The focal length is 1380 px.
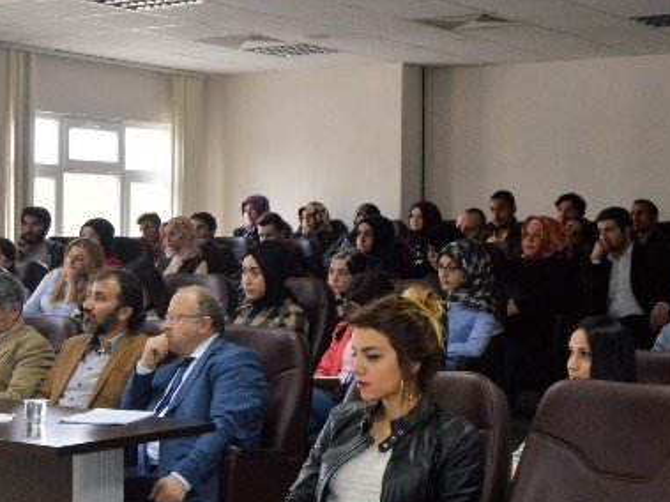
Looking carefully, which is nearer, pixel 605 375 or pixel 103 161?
pixel 605 375

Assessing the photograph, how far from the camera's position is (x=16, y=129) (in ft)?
39.3

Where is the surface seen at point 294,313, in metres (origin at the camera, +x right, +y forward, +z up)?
(-0.18, 5.94, -0.27)

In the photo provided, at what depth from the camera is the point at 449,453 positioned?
3.16 metres

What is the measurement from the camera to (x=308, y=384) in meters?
4.51

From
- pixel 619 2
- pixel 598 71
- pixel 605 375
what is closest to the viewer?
pixel 605 375

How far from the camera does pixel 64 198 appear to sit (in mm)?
12778

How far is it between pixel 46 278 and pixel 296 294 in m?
1.62

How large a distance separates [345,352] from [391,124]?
25.2 feet

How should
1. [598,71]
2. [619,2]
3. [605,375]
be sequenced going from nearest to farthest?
[605,375]
[619,2]
[598,71]

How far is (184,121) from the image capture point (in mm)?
13891

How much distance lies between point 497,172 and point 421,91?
107 cm

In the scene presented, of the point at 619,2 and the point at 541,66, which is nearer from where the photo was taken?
the point at 619,2

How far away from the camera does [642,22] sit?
10339 millimetres

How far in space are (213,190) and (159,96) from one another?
3.86 feet

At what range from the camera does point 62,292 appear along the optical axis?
743cm

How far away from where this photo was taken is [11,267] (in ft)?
27.6

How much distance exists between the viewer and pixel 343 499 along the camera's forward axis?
3264 millimetres

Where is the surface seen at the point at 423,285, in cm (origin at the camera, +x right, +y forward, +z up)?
(38, 593, -15)

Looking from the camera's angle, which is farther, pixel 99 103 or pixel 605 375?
pixel 99 103

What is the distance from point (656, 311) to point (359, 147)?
579 cm

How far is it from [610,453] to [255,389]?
4.81ft

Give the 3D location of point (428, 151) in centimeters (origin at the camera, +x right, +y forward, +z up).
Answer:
(90, 1331, 96)
